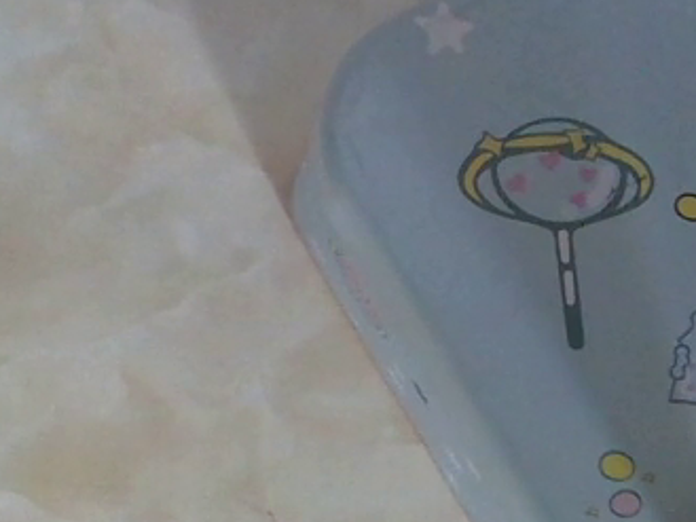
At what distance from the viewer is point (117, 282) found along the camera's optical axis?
15.9 centimetres

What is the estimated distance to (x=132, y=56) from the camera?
0.527 feet

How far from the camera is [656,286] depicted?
0.306 ft

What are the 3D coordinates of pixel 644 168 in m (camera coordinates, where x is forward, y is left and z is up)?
(0.094, -0.033, 0.010)

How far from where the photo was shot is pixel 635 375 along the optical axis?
0.09m

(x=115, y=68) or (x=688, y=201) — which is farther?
(x=115, y=68)

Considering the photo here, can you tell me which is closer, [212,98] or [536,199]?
[536,199]

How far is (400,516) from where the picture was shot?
165 millimetres

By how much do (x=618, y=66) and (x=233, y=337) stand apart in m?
0.09

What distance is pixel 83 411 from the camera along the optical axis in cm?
15.7

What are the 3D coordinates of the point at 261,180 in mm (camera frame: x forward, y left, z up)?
(164, 17, 16)

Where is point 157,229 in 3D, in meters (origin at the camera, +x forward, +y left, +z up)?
(0.160, 0.037, 0.006)

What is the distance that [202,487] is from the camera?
159 millimetres

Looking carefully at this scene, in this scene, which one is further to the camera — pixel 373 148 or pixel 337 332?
pixel 337 332

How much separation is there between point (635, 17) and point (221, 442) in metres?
0.11

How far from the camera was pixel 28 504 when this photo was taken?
154mm

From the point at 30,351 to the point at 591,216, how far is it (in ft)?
0.36

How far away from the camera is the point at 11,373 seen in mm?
155

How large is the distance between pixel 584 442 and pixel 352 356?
0.08 metres

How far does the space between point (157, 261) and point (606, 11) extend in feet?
0.32

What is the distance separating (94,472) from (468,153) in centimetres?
10.4
